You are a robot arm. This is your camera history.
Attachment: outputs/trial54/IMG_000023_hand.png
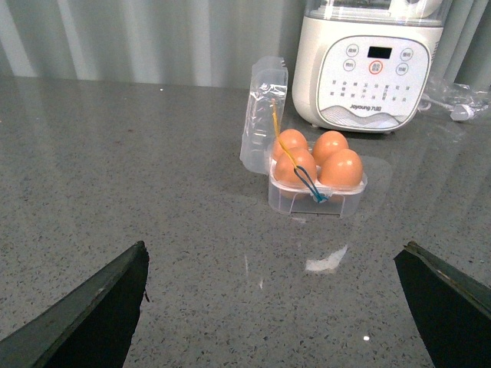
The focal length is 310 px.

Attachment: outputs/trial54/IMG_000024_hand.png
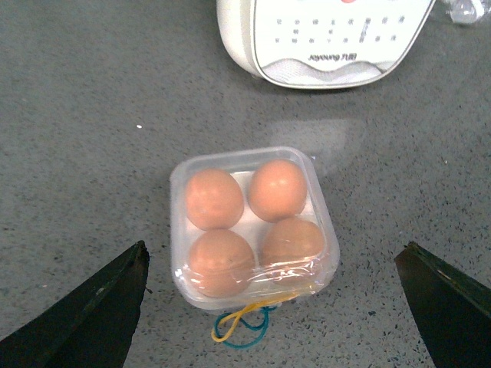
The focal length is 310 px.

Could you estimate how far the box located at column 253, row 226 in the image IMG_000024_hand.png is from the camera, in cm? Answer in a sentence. Along the camera's viewing axis, the box located at column 253, row 226 in the image IMG_000024_hand.png is 19 centimeters out.
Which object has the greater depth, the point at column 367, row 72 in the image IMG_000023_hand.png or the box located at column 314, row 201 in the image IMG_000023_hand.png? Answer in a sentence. Seen from the camera, of the point at column 367, row 72 in the image IMG_000023_hand.png and the box located at column 314, row 201 in the image IMG_000023_hand.png the further one is the point at column 367, row 72 in the image IMG_000023_hand.png.
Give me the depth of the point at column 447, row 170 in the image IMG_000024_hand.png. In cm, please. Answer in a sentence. The camera is separated from the point at column 447, row 170 in the image IMG_000024_hand.png by 28 centimeters.
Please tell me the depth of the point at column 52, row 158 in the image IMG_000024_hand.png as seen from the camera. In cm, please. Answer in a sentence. The range from the camera to the point at column 52, row 158 in the image IMG_000024_hand.png is 28 centimeters.
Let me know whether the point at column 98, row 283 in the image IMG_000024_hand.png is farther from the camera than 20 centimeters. No.
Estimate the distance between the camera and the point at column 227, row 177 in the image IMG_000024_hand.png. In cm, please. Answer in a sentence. From where the picture was taken, the point at column 227, row 177 in the image IMG_000024_hand.png is about 20 centimeters away.
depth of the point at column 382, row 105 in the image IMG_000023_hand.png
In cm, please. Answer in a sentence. Seen from the camera, the point at column 382, row 105 in the image IMG_000023_hand.png lies at a depth of 45 centimeters.
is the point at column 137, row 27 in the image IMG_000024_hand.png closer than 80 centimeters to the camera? Yes.
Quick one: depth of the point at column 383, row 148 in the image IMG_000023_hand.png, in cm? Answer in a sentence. From the look of it, the point at column 383, row 148 in the image IMG_000023_hand.png is 47 centimeters from the camera.
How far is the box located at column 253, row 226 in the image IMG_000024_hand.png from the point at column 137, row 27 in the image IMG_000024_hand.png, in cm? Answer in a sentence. The point at column 137, row 27 in the image IMG_000024_hand.png lies at a distance from the box located at column 253, row 226 in the image IMG_000024_hand.png of about 36 centimeters.
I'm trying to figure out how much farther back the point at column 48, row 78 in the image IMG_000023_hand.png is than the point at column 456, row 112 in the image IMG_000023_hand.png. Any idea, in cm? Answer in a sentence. Seen from the camera, the point at column 48, row 78 in the image IMG_000023_hand.png lies further off than the point at column 456, row 112 in the image IMG_000023_hand.png by about 14 centimeters.
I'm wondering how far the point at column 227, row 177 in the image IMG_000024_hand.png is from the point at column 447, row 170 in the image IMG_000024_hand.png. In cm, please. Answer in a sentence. The point at column 227, row 177 in the image IMG_000024_hand.png lies at a distance from the point at column 447, row 170 in the image IMG_000024_hand.png of about 22 centimeters.
